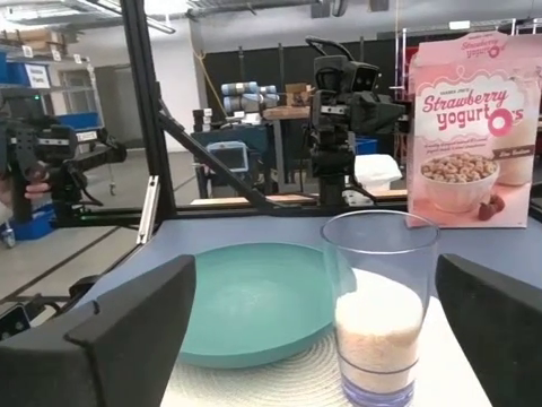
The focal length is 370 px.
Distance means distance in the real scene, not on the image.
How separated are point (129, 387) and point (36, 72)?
437.3 cm

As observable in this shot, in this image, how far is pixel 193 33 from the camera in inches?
199.96

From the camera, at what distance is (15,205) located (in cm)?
64.2

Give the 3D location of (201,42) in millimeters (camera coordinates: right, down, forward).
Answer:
(-963, -2234, 5079)

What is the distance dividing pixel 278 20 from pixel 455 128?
16.052 ft

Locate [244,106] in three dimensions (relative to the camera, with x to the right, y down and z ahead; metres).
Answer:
(-0.203, -0.744, 2.822)

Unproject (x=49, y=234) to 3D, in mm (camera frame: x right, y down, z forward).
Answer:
(-2264, 318, 3747)

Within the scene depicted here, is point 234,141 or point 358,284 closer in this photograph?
point 358,284

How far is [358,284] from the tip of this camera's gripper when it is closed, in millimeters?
151

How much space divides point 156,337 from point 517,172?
0.653 meters

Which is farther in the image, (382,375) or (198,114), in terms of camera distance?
(198,114)

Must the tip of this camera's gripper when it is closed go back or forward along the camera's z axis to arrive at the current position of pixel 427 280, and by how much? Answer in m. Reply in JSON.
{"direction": "forward", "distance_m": 0.141}

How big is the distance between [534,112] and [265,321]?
511 millimetres

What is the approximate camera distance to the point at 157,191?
761 millimetres

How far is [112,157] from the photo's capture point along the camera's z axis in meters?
1.009

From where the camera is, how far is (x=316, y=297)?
422 millimetres

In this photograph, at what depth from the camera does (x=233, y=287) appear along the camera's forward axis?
1.555 feet

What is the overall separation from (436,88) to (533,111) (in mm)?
151

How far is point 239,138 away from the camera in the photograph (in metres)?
2.784

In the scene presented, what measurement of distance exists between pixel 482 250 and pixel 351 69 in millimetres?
349

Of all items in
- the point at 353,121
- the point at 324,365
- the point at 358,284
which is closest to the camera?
the point at 358,284

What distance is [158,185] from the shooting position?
2.510ft

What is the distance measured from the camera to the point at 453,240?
1.929 ft

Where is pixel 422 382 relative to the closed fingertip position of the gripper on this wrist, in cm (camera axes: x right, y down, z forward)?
(11.7, 13.4, 19.6)

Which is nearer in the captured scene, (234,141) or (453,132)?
(453,132)

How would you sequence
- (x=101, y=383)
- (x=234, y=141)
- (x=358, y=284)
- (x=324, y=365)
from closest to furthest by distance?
(x=101, y=383), (x=358, y=284), (x=324, y=365), (x=234, y=141)

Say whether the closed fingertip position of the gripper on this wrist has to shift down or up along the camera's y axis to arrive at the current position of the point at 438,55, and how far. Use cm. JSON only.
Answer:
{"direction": "up", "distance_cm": 24.3}
